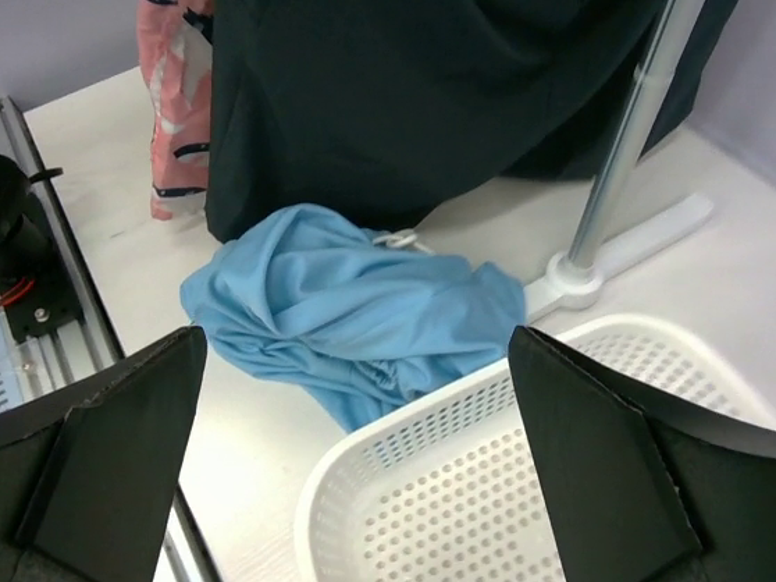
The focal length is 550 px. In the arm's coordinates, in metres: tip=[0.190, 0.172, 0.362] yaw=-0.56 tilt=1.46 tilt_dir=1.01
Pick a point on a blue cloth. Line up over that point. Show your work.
Blue cloth: at (298, 302)
Where the gripper would land: (382, 532)
Offset right in the image ~ -0.059 m
Offset up in the image ~ 0.147 m
Image right, in the arm's axes = (cos(yaw), sin(yaw)) = (cos(-0.56), sin(-0.56)) = (0.847, -0.531)
Image up, in the arm's axes = (-sin(yaw), cos(yaw)) = (0.531, 0.847)
Move = offset right * image right + offset up * image up = -0.059 * (0.847, -0.531) + 0.147 * (0.531, 0.847) = (0.028, 0.156) m
New position = tip + move = (0.190, 0.172) + (0.028, 0.156) = (0.218, 0.328) m
Distance to move = sqrt(0.028**2 + 0.156**2) = 0.158 m
Lined up to begin with (within 0.02 m)? 0.158 >= 0.02, so no
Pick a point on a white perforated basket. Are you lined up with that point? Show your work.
White perforated basket: at (426, 504)
Where the gripper would land: (382, 532)
Offset right in the image ~ 0.037 m
Offset up in the image ~ 0.021 m
Image right, in the arm's axes = (cos(yaw), sin(yaw)) = (cos(-0.56), sin(-0.56)) = (0.847, -0.531)
Image up, in the arm's axes = (-sin(yaw), cos(yaw)) = (0.531, 0.847)
Move = offset right * image right + offset up * image up = 0.037 * (0.847, -0.531) + 0.021 * (0.531, 0.847) = (0.042, -0.002) m
New position = tip + move = (0.190, 0.172) + (0.042, -0.002) = (0.232, 0.170) m
Distance to move = sqrt(0.042**2 + (-0.002)**2) = 0.042 m
Lined up (within 0.02 m)? 0.042 >= 0.02, so no
